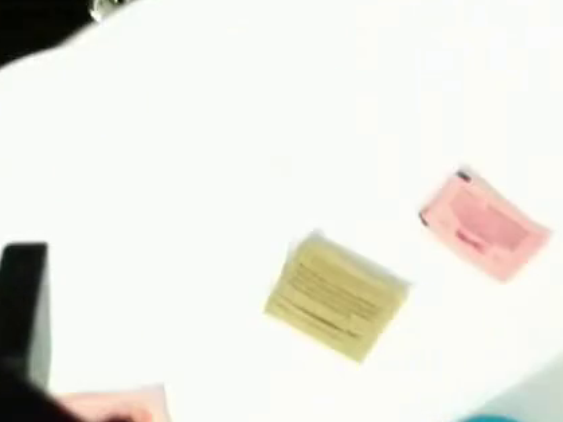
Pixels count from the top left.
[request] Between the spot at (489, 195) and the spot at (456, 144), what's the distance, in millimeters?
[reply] ~33 mm
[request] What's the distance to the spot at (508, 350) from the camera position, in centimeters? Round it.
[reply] Somewhere near 54 cm.
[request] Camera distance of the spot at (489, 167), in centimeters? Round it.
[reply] Maybe 50 cm.
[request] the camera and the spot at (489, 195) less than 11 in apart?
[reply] No.
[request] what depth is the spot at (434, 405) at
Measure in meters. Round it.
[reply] 0.55 m or so.
